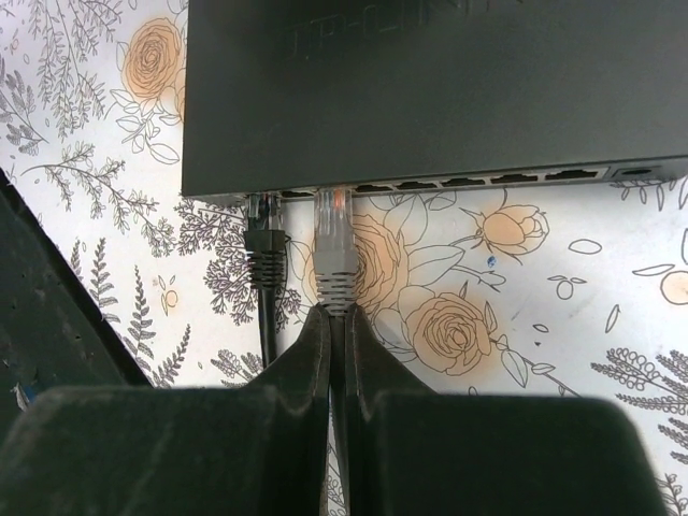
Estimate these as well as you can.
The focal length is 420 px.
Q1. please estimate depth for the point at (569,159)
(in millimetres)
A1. I'd estimate 104 millimetres.

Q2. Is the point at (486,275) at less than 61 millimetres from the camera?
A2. no

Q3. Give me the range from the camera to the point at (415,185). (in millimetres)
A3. That's 131 millimetres.

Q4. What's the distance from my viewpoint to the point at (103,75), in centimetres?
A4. I'd estimate 21.7 centimetres.

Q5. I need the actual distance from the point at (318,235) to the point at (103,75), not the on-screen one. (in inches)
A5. About 6.4 inches apart.

